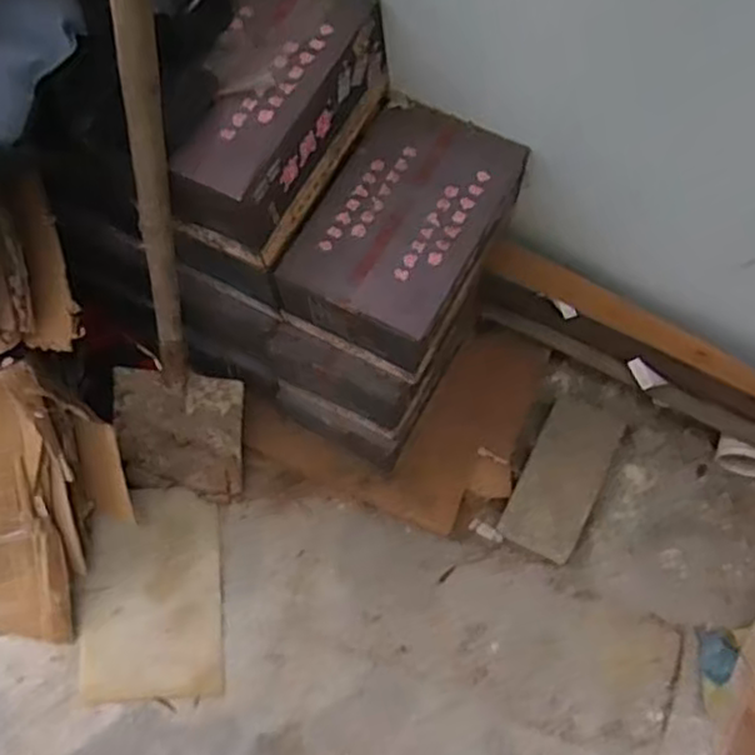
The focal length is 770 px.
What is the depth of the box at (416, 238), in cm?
94.6
